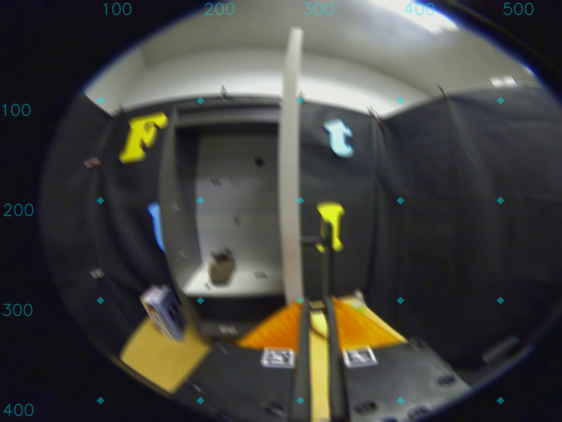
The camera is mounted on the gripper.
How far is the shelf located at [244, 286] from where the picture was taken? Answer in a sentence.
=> The distance from the camera to the shelf located at [244, 286] is 21.7 inches.
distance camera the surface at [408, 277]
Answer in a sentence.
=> The camera is separated from the surface at [408, 277] by 34.8 inches.
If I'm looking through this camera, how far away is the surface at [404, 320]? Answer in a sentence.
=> The distance between the lens and the surface at [404, 320] is 33.4 inches.
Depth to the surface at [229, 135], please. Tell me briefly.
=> The depth of the surface at [229, 135] is 29.0 inches.
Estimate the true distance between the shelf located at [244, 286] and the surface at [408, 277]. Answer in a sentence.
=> The segment joining the shelf located at [244, 286] and the surface at [408, 277] has a length of 37.0 inches.
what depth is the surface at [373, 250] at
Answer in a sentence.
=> The estimated depth of the surface at [373, 250] from the camera is 45.8 inches.
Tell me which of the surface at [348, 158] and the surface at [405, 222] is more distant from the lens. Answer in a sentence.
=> Between the surface at [348, 158] and the surface at [405, 222], the greater distance from the camera belongs to the surface at [348, 158].
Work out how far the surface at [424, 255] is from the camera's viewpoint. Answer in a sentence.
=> Along the camera's viewing axis, the surface at [424, 255] is 31.2 inches out.
